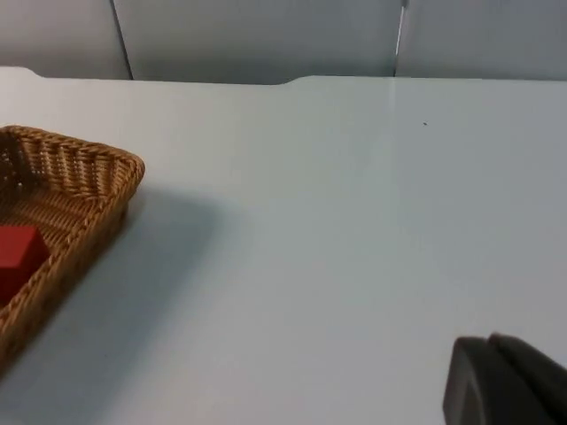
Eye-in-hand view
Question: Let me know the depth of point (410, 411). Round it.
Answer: 42cm

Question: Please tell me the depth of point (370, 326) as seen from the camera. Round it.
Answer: 47cm

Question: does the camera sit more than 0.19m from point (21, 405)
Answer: Yep

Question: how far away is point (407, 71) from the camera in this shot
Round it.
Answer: 83cm

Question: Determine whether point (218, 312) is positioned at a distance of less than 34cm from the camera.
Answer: Nope

